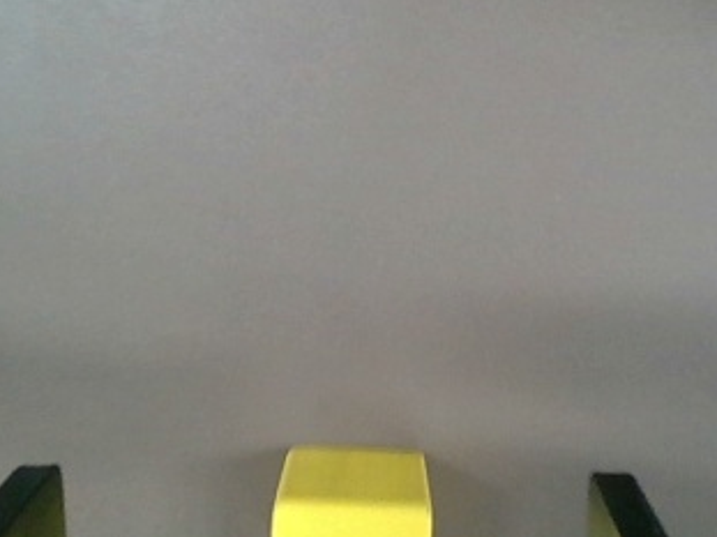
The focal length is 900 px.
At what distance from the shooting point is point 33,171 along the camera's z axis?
1.048 feet

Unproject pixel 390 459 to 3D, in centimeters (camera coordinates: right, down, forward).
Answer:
(1.2, 6.6, 32.1)

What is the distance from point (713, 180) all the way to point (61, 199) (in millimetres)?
231

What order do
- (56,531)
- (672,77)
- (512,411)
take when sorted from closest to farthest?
(56,531)
(672,77)
(512,411)

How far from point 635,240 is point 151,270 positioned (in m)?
0.172

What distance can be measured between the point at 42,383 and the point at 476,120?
0.596 feet

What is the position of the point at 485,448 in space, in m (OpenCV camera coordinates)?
(0.046, 0.064, 0.326)

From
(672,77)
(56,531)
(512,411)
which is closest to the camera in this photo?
(56,531)

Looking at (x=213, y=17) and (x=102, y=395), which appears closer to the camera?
(x=213, y=17)

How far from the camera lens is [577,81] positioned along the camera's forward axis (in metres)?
0.303

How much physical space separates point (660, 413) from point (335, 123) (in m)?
0.155

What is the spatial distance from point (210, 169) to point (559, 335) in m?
0.136

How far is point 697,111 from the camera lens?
0.303 m

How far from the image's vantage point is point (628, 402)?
0.320 meters

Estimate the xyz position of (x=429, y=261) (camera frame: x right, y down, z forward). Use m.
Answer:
(0.025, -0.003, 0.317)

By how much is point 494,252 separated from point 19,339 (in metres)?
0.173

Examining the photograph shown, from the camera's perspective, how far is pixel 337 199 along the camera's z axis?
31.5 centimetres

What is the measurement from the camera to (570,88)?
304mm

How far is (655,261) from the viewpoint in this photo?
31.2 cm

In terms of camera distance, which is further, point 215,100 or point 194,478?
point 194,478

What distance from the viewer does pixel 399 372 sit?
324 millimetres

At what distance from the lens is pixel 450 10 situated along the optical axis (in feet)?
0.991
